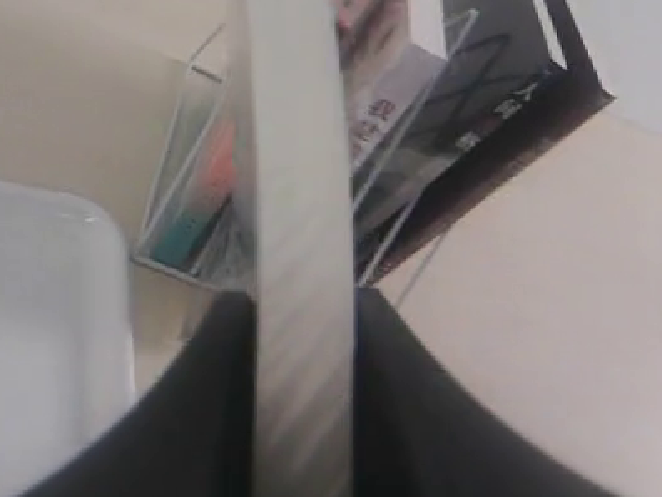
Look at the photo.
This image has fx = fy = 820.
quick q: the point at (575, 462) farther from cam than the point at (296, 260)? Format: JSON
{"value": true}
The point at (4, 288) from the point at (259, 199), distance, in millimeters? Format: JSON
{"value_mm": 334}
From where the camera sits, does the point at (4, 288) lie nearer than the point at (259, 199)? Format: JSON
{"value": false}
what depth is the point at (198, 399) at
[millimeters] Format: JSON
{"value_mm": 86}
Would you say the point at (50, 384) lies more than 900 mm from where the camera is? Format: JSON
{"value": false}
